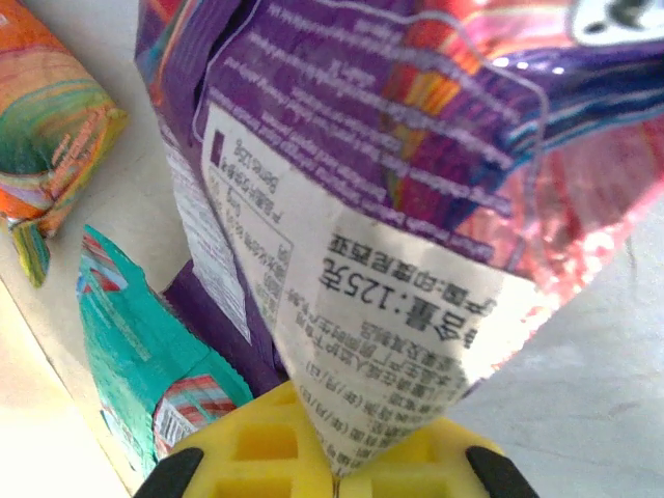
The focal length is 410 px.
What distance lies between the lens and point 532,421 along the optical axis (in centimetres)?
15.7

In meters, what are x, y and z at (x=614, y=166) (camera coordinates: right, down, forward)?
(0.033, -0.010, 0.047)

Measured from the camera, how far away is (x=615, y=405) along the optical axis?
143 mm

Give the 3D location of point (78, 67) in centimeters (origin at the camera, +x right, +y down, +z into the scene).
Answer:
(-10.1, -7.4, 16.3)

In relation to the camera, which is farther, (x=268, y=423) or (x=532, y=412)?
(x=532, y=412)

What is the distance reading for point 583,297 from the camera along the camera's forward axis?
0.443ft

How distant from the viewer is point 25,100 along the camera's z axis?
0.15 m

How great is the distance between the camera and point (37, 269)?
0.711 feet

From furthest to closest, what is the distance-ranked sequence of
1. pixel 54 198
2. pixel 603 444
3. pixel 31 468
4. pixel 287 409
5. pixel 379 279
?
pixel 31 468, pixel 54 198, pixel 603 444, pixel 287 409, pixel 379 279

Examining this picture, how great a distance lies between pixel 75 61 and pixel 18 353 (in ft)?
0.63

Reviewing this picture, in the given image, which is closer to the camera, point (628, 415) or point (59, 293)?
point (628, 415)

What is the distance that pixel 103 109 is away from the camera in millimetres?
157

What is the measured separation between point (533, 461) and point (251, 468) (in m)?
0.15

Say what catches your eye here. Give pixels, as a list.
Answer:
- purple packet [394, 156]

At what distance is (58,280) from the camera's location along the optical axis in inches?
9.52

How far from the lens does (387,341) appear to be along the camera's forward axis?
2.11 inches

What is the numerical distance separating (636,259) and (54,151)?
21.1 cm

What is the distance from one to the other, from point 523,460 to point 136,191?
0.21m
